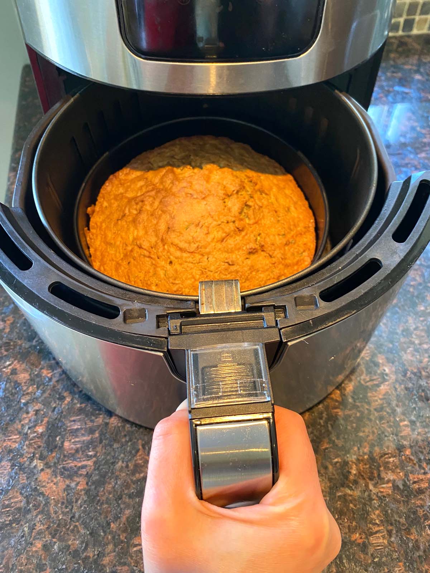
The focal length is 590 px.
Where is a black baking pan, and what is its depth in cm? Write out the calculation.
Position in the image: (216, 129)
Edges: (90, 171), (312, 167)
Span in pixels = sqrt((312 - 90)**2 + (171 - 167)**2) = 222 px
Physical span ~ 17.9 cm
Depth = focal length * physical span / span in pixels = 590 * 17.9 / 222 = 47.6 cm
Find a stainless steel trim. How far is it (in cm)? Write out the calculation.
Position in the image: (235, 461)
Edges: (227, 504), (239, 422)
Span in pixels = sqrt((239 - 227)**2 + (504 - 422)**2) = 83 px
Physical span ~ 3.8 cm
Depth = focal length * physical span / span in pixels = 590 * 3.8 / 83 = 27.0 cm
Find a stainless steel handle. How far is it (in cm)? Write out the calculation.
Position in the image: (231, 411)
Edges: (219, 280), (238, 502)
Span in pixels = sqrt((238 - 219)**2 + (502 - 280)**2) = 223 px
Physical span ~ 10.2 cm
Depth = focal length * physical span / span in pixels = 590 * 10.2 / 223 = 27.0 cm
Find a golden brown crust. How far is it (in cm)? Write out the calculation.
Position in the image: (201, 219)
Edges: (91, 220), (313, 217)
Span in pixels = sqrt((313 - 91)**2 + (220 - 217)**2) = 222 px
Physical span ~ 16.6 cm
Depth = focal length * physical span / span in pixels = 590 * 16.6 / 222 = 44.1 cm
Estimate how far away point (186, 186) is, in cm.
45.2
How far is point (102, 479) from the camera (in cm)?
36.8
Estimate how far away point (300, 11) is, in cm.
31.7
